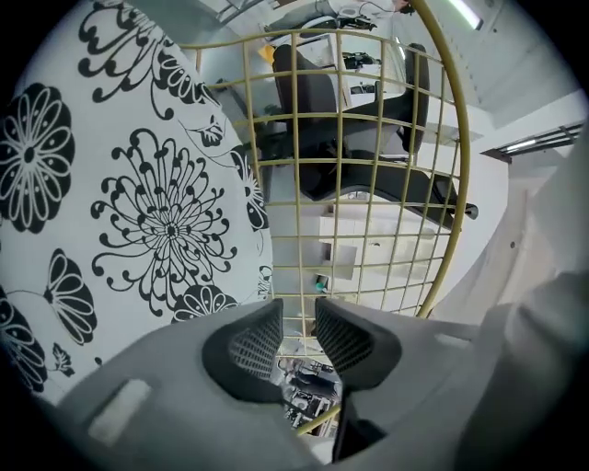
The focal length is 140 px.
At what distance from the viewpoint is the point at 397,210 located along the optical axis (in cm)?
189.0

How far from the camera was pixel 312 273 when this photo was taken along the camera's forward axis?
2110mm

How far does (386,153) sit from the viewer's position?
2.746ft

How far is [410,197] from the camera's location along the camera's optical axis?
38.9 cm

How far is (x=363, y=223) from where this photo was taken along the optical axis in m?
1.752

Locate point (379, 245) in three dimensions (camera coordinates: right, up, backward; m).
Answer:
(1.367, -0.187, -2.065)

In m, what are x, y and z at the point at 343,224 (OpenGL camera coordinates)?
(0.661, 0.122, -1.854)

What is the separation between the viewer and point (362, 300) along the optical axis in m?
2.467

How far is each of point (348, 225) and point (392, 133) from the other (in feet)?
4.056

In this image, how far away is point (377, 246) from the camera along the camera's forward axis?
2.080 m

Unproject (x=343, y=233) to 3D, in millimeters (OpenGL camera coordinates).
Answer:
(671, 8, -1884)

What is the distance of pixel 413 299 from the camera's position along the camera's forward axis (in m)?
2.062

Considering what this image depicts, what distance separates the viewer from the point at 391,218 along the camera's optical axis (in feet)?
6.388
